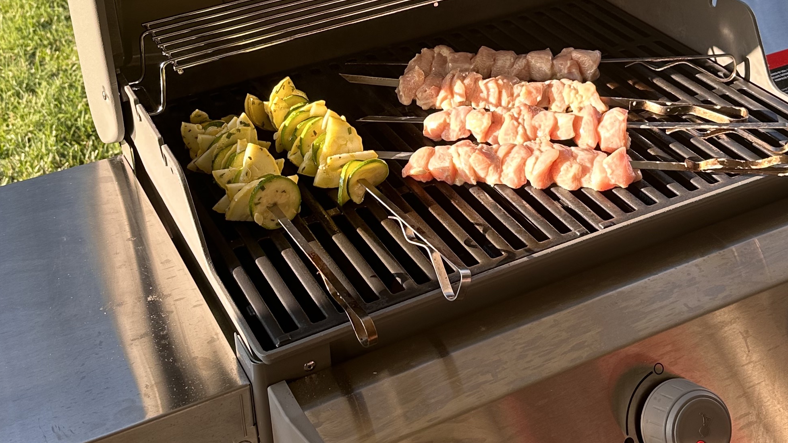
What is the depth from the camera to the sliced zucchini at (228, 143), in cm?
142.9
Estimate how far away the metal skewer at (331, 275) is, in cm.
120.3
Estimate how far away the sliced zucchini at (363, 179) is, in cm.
138.0
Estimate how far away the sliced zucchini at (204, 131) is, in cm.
146.2
